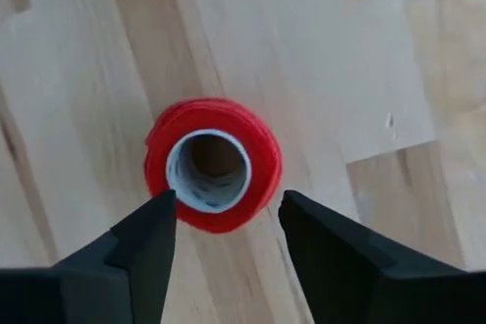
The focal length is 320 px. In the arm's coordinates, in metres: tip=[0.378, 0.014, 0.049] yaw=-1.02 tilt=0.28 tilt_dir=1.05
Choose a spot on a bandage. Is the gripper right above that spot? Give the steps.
Bandage: at (214, 164)
Spot straight below the gripper: (233, 197)
Gap right in the picture ≈ -0.012 m
Gap up in the picture ≈ 0.004 m
Picture right, in the arm's axes = (cos(yaw), sin(yaw)) = (cos(-1.02), sin(-1.02)) = (0.523, -0.852)
Picture up, in the arm's axes = (-sin(yaw), cos(yaw)) = (0.852, 0.523)
Move = gap right × picture right + gap up × picture up = -0.012 × (0.523, -0.852) + 0.004 × (0.852, 0.523) = (-0.003, 0.012) m
Goal = tip + move = (0.378, 0.014) + (-0.003, 0.012) = (0.375, 0.026) m
Length of the move = √((-0.003)² + 0.012²) = 0.012 m
Lined up (within 0.02 m)? 0.012 < 0.02, so yes
